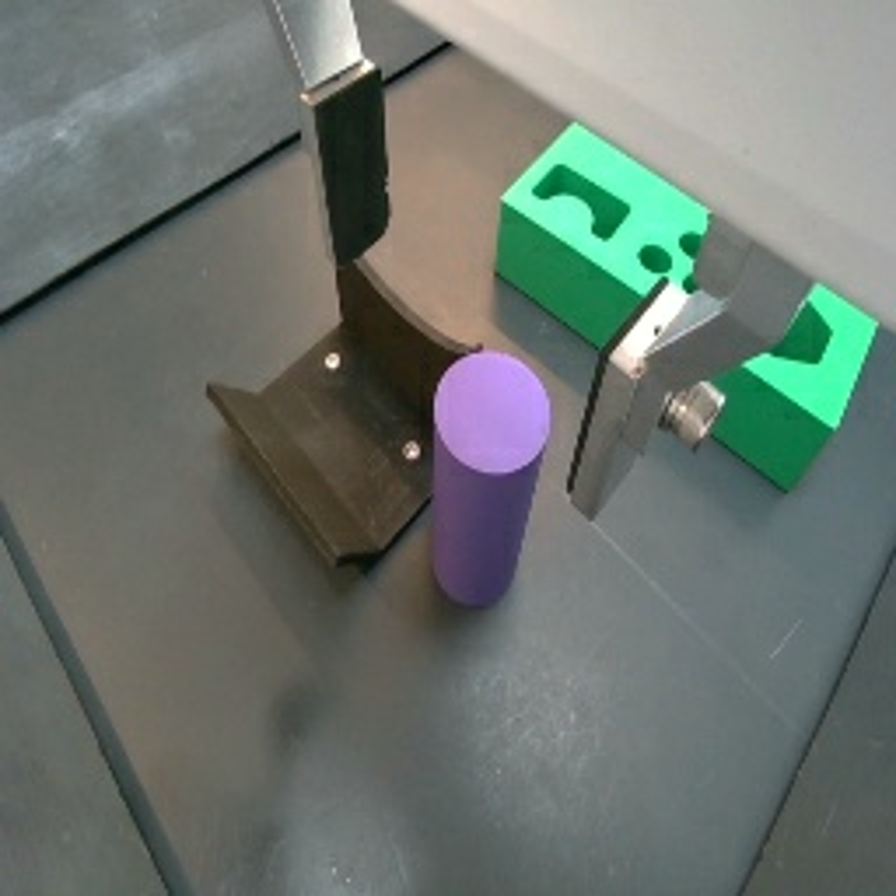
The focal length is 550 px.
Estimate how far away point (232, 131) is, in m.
0.458
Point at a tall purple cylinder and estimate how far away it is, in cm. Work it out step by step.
Pixel: (491, 414)
Edge pixels: (435, 477), (537, 477)
Size in the image = 537 - 435 = 102 px
Physical size ~ 4.4 cm
Depth = focal length * physical size / size in the image = 550 * 4.4 / 102 = 23.7 cm
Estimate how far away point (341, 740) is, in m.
0.268
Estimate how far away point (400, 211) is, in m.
0.447
